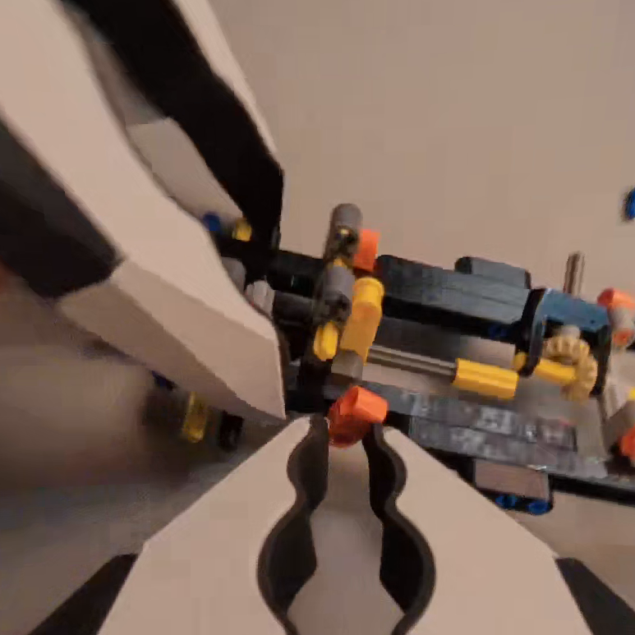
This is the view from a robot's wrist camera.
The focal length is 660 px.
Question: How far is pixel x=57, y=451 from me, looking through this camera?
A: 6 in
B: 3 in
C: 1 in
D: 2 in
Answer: A

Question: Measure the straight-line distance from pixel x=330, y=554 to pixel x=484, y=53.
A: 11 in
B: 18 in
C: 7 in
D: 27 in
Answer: C

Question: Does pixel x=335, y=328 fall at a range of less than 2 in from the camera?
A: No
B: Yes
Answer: A

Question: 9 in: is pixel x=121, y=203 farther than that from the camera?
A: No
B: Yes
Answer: A

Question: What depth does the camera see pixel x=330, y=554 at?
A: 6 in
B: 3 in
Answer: A

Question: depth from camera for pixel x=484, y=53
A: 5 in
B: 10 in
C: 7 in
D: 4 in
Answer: B

